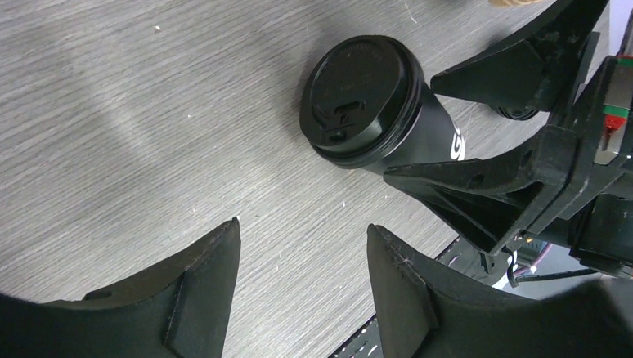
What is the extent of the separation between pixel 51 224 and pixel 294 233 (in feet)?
0.52

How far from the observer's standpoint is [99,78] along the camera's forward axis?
19.3 cm

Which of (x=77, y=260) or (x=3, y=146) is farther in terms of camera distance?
(x=77, y=260)

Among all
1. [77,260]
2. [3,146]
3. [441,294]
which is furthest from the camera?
[77,260]

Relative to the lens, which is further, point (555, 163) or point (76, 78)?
point (76, 78)

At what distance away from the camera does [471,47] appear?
0.36 meters

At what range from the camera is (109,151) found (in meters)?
0.20

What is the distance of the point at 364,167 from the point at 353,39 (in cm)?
8.6

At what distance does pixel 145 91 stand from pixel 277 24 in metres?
0.10

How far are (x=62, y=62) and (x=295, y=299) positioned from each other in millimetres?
230

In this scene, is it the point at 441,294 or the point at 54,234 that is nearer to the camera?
the point at 441,294

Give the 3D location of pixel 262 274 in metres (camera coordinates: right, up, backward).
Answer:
(-0.042, -0.074, -0.273)

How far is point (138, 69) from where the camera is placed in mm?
203

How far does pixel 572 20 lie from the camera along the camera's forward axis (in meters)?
0.18

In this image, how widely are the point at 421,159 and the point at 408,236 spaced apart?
0.14m

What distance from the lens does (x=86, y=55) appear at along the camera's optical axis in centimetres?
18.8

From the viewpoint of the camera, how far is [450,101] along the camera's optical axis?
358mm

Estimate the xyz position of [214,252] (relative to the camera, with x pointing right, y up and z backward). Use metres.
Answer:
(-0.031, -0.023, -0.107)

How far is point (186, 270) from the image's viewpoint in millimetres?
89

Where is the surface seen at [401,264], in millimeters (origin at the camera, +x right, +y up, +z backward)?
(23, -23, -97)

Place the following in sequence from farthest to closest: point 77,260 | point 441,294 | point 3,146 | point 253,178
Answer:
point 253,178 → point 77,260 → point 3,146 → point 441,294

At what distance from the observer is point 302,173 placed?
0.908 feet

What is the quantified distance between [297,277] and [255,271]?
0.04 m
